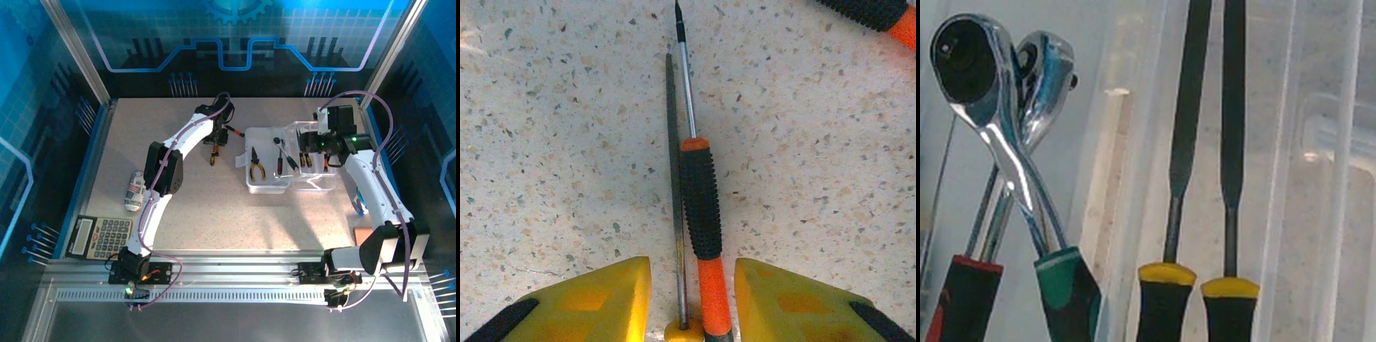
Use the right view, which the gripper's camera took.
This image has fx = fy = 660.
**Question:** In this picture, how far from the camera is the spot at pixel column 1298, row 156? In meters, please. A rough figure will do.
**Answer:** 0.31 m

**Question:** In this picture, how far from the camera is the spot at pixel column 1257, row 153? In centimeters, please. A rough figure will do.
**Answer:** 31 cm

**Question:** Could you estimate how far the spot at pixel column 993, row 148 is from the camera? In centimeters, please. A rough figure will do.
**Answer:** 23 cm

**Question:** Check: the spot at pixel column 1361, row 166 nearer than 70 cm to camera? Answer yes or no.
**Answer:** Yes

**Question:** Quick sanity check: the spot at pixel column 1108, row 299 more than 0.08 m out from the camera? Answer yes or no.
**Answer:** Yes

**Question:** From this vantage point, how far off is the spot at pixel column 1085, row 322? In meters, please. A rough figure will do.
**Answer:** 0.22 m

